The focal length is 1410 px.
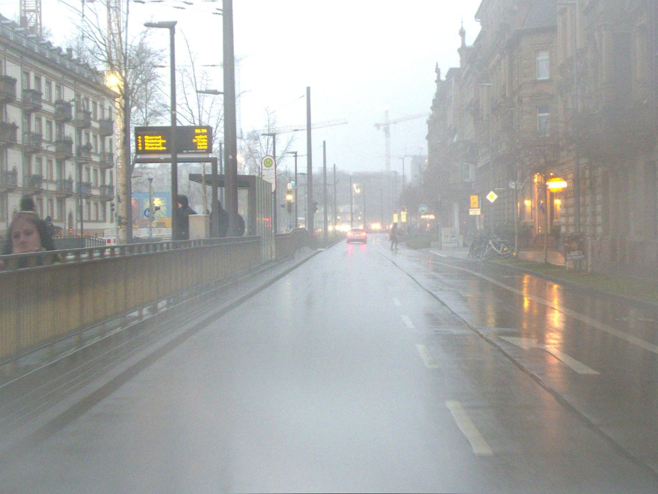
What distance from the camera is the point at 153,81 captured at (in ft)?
70.8

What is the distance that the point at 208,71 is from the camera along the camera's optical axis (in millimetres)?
33316

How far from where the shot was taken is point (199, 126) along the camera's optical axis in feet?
110

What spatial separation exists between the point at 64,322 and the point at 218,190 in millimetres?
20554

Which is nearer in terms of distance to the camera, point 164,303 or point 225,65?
point 164,303

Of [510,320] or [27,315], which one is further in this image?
[510,320]

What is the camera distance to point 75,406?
11.2m

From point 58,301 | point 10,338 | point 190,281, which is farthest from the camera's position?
point 190,281

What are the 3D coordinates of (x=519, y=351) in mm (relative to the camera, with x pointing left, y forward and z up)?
(-9623, 71269, -5271)

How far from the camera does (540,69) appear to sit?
7012 cm

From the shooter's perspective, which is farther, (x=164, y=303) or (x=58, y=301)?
(x=164, y=303)

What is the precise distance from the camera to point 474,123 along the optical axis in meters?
70.8

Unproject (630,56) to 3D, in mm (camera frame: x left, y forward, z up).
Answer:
(-10622, 49463, 6661)

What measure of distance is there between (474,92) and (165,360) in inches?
2238

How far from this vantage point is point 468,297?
71.2m

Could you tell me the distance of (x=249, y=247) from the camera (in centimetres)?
3371

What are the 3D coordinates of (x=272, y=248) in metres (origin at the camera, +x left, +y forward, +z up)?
(1.62, 40.43, -0.04)

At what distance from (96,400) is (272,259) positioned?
29018 millimetres

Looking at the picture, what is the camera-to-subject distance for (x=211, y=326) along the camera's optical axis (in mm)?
20178

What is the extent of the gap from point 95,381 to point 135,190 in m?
9.39

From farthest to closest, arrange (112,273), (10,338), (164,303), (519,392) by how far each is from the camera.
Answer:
(519,392) → (164,303) → (112,273) → (10,338)

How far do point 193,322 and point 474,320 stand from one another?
53.3 metres

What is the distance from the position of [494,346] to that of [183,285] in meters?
50.4
